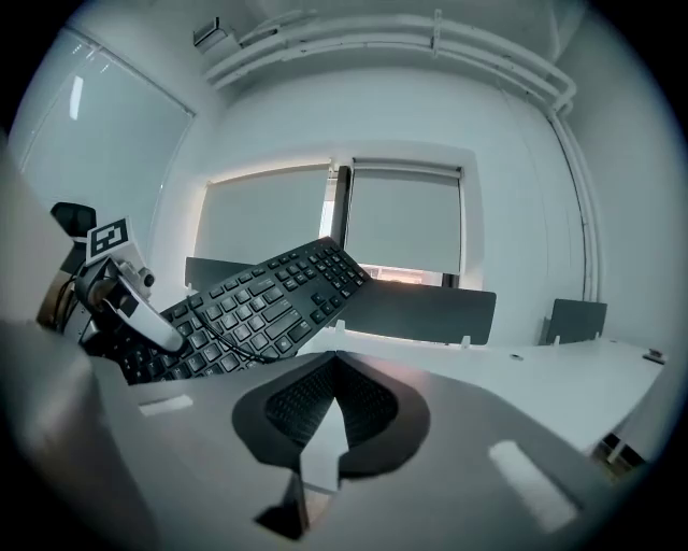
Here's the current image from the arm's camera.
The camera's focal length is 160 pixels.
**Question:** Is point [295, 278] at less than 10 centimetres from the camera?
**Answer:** No

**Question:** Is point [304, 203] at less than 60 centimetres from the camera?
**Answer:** No

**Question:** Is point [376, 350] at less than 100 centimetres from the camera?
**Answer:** Yes

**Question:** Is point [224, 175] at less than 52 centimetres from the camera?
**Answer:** No

